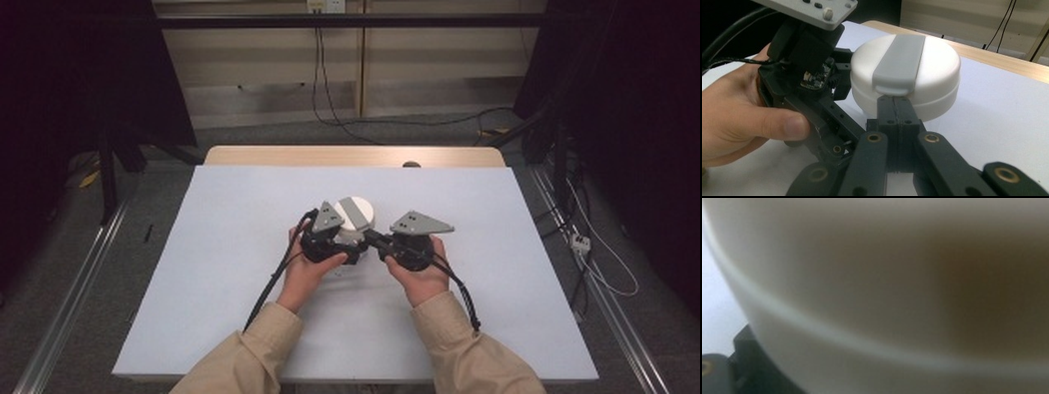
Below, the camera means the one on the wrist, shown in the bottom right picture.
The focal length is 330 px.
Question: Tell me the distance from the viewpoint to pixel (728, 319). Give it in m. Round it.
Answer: From where the picture was taken, pixel (728, 319) is about 0.17 m away.

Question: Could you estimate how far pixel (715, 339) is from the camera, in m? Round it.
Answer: From the viewpoint of this photo, pixel (715, 339) is 0.16 m away.

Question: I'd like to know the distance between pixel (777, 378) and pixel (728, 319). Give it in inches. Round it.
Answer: The distance separating pixel (777, 378) and pixel (728, 319) is roughly 4 in.

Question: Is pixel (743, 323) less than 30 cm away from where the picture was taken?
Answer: yes

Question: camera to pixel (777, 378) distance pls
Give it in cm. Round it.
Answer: The distance between the lens and pixel (777, 378) is 7 cm.

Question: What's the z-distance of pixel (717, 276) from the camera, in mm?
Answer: The range from the camera to pixel (717, 276) is 190 mm.

